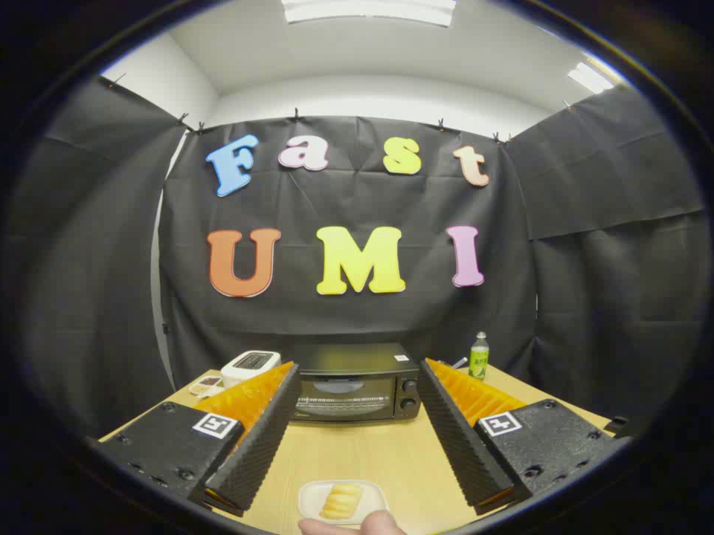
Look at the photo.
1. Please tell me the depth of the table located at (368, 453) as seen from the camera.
It's 13.9 in away.
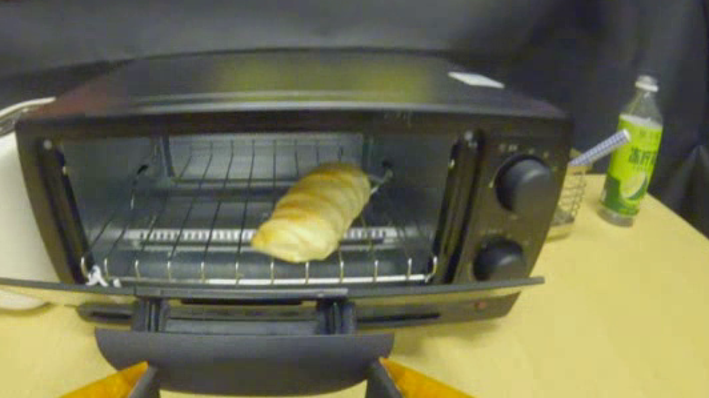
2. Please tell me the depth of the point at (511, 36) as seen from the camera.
It's 24.8 in away.
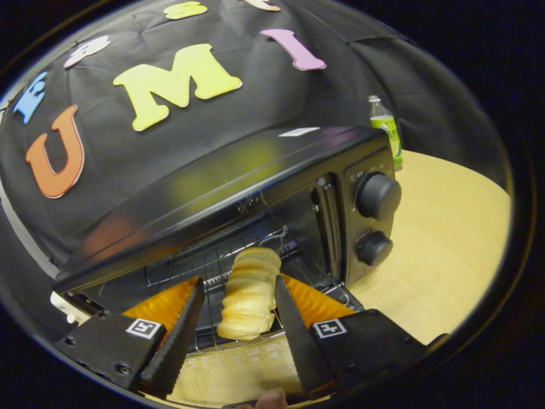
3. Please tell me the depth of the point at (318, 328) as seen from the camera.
It's 2.5 in away.
